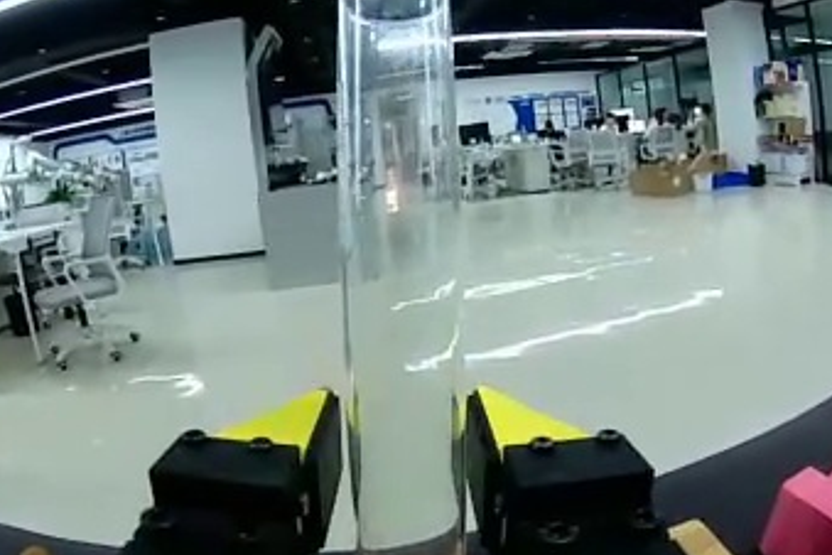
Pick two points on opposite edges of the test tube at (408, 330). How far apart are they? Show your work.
Physical span ≈ 2.1 cm
Edge pixels: (344, 332), (457, 330)
Span in the image = √((457 - 344)² + (332 - 330)²) = 113 px
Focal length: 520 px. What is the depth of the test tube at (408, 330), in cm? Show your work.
Distance from the camera = focal length × physical span / span in the image = 520 × 2.1 / 113 = 9.7 cm
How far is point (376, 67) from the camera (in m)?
0.097
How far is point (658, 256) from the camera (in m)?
3.377
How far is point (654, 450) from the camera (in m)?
1.352
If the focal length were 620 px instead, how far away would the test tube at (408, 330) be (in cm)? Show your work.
Distance from the camera = focal length × physical span / span in the image = 620 × 2.1 / 113 = 11.5 cm
